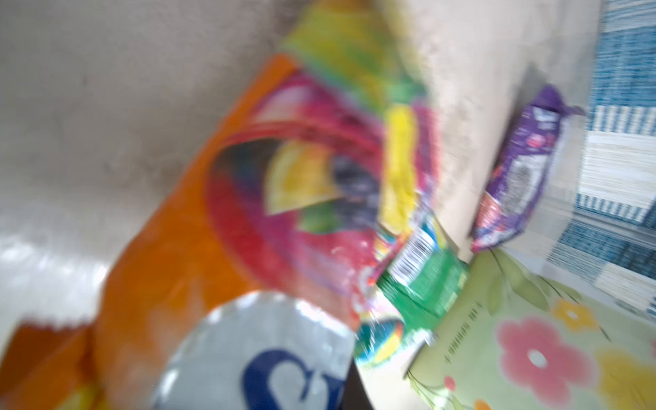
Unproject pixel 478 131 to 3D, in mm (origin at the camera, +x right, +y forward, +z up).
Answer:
(129, 207, 60)

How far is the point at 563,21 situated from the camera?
0.228 metres

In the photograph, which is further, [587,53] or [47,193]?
[587,53]

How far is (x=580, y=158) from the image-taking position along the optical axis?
474 mm

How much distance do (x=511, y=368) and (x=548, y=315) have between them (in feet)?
0.201

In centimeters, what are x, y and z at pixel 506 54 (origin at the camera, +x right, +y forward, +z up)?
(14.0, 18.9, 11.1)

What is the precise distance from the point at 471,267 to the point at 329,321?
0.306 metres

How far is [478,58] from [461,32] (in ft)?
0.097

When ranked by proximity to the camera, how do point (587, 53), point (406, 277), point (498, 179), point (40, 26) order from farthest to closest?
point (587, 53), point (498, 179), point (406, 277), point (40, 26)

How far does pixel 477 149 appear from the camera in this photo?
0.716 feet

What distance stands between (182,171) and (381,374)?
295mm

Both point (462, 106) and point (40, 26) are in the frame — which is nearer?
point (40, 26)

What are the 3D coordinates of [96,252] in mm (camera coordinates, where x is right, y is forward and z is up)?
(-83, 79, -16)

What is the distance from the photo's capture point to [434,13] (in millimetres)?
131

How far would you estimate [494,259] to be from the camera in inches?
11.58

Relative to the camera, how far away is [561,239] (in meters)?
0.721

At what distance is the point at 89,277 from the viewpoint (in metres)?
0.081

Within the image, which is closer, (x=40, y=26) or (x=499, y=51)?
(x=40, y=26)

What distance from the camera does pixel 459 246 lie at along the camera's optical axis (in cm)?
27.4

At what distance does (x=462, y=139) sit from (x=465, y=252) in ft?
0.488

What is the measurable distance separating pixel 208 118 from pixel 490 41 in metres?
0.199

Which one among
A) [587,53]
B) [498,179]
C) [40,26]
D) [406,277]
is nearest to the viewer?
[40,26]

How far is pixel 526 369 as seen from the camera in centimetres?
23.8
